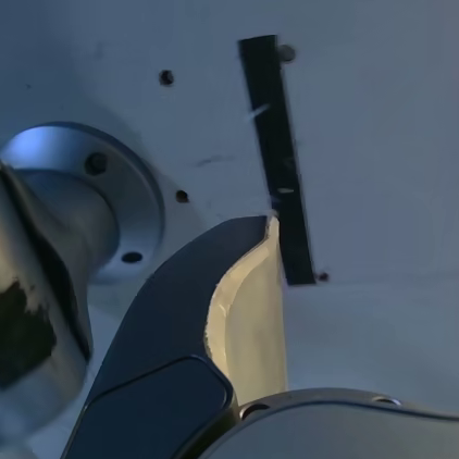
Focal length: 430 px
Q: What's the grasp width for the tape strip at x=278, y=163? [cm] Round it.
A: ~2 cm
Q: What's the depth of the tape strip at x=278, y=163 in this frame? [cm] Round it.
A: ~24 cm
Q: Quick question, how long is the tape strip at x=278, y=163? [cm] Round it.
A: ~15 cm
